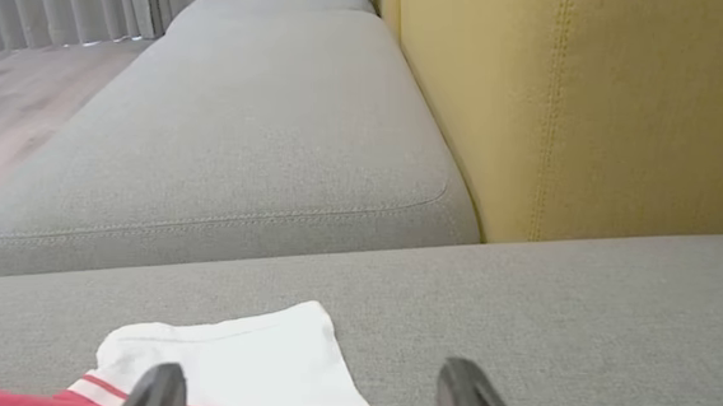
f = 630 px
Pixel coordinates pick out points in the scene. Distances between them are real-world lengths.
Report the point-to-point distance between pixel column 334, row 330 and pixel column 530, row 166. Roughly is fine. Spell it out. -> thirty-one centimetres
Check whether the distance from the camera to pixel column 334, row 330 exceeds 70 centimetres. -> no
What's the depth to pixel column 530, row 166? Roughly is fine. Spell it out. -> fifty-nine centimetres
